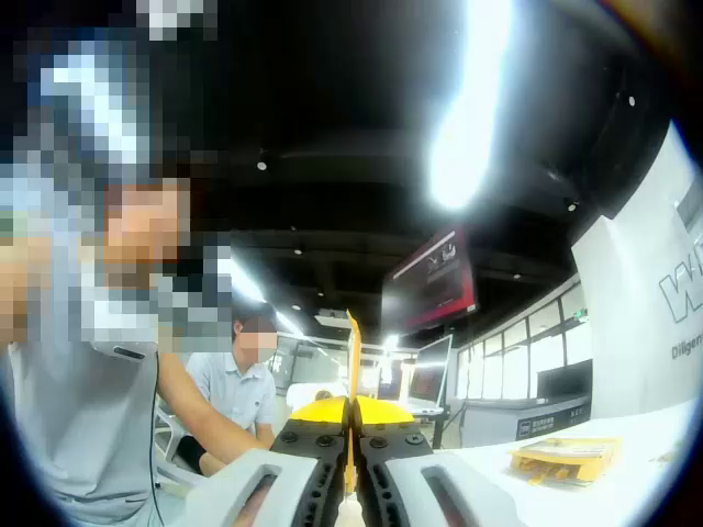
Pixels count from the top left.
Need depth of pixel x=437, y=368 from the camera. Give it in cm. A rough figure will do. Don't use digits.
=> Seventy-nine centimetres.
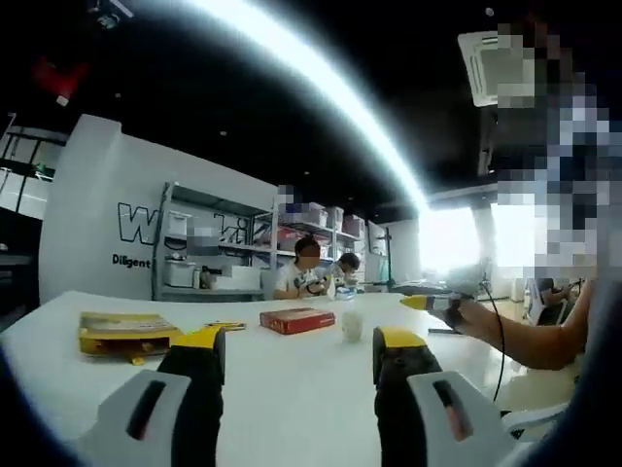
Need depth of pixel x=373, y=125 from the camera. Give it in cm. A rough figure will do. Don't use digits.
=> Two hundred twenty centimetres.
